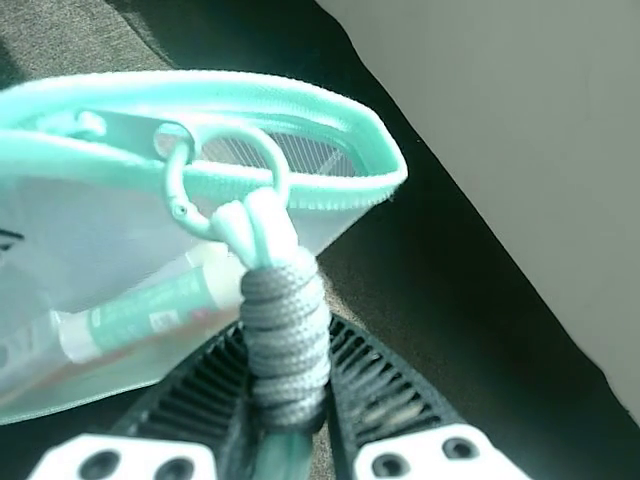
Query: If I'm looking through this camera, how far away is the pale wall @ (520, 150)?
A: 19.9 centimeters
B: 37.2 centimeters
Result: B: 37.2 centimeters
Query: Pixel (230, 337) and pixel (471, 211): which is further from the camera?
A: pixel (471, 211)
B: pixel (230, 337)
Result: A: pixel (471, 211)
Query: Tell me the distance from the viewpoint to pixel (324, 271).
A: 34.7 centimeters
B: 17.0 centimeters
Result: A: 34.7 centimeters
Query: What's the distance to pixel (287, 279) from the camera position?
A: 4.3 centimeters
B: 8.6 centimeters
Result: B: 8.6 centimeters
Query: distance from camera to pixel (414, 423)?
A: 13.3 centimeters
B: 8.3 centimeters
Result: B: 8.3 centimeters
Query: What's the distance to pixel (305, 439) from the camera position?
A: 14.4 centimeters
B: 9.3 centimeters
Result: B: 9.3 centimeters
Query: Pixel (270, 211) is how far from the pale wall @ (520, 150)?
A: 13.7 centimeters
B: 33.9 centimeters
C: 8.7 centimeters
D: 21.5 centimeters
Result: B: 33.9 centimeters
Query: Distance, pixel (324, 271) to pixel (287, 279)?
A: 26.2 centimeters
B: 50.6 centimeters
C: 13.5 centimeters
Result: A: 26.2 centimeters
